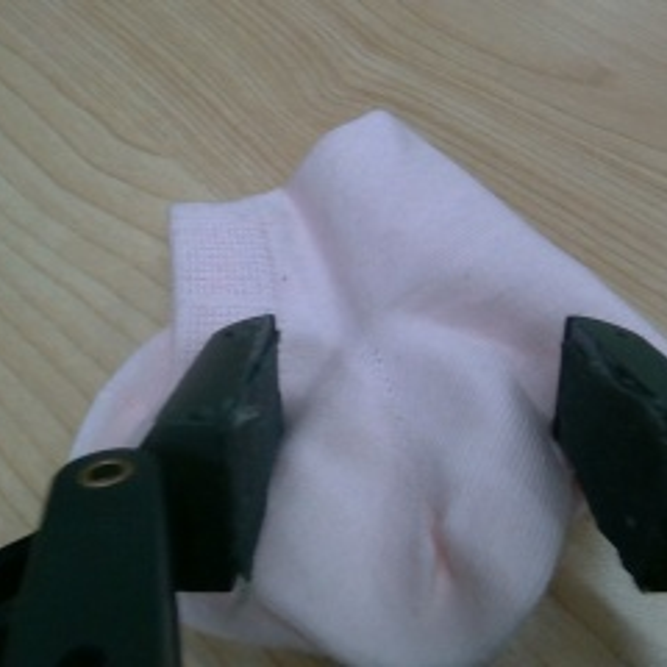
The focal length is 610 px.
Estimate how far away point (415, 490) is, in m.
0.086
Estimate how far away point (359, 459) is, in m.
0.088
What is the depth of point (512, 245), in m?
0.097
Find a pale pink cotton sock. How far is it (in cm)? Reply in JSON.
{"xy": [418, 293], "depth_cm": 9.5}
